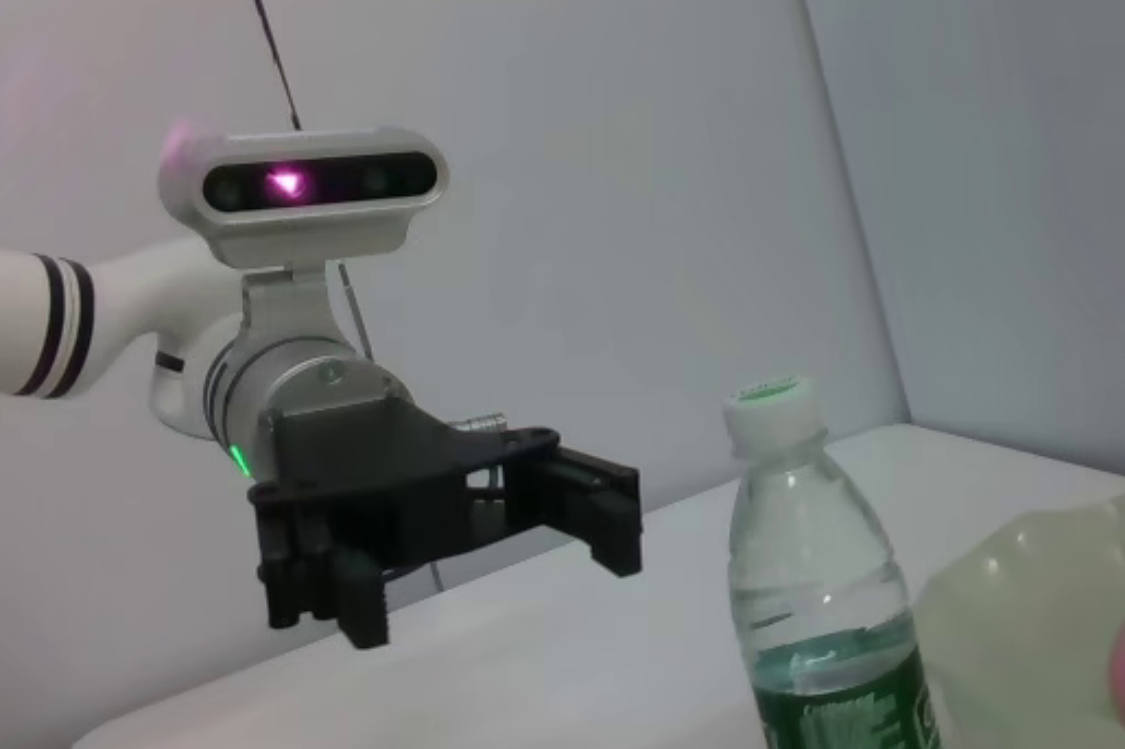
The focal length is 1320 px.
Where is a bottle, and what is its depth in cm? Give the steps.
Position in the image: (822, 614)
Edges: (738, 640), (906, 602)
Size in the image = √((906 - 738)² + (640 - 602)²) = 172 px
Actual size ≈ 5.8 cm
Depth = focal length × actual size / size in the image = 1320 × 5.8 / 172 = 44.5 cm
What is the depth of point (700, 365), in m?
0.95
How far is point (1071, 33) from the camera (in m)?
0.73
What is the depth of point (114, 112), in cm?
78.6
